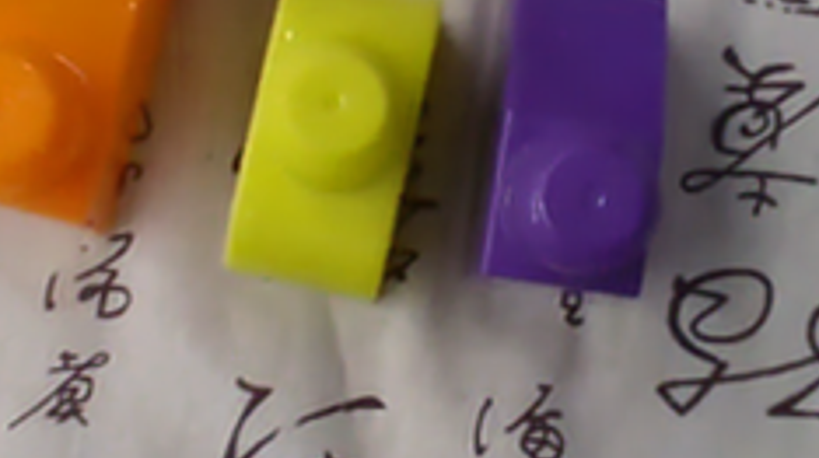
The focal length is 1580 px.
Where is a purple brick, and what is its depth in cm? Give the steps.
Position in the image: (586, 61)
Edge pixels: (502, 126), (659, 143)
Span in the image = √((659 − 502)² + (143 − 126)²) = 158 px
Actual span ≈ 3.0 cm
Depth = focal length × actual span / span in the image = 1580 × 3.0 / 158 = 30.0 cm
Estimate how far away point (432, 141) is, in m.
0.330
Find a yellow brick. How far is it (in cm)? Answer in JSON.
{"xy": [358, 26], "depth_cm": 29.2}
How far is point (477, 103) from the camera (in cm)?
33.0
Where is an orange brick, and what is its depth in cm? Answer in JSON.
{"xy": [47, 71], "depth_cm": 27.5}
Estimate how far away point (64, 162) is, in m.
0.282
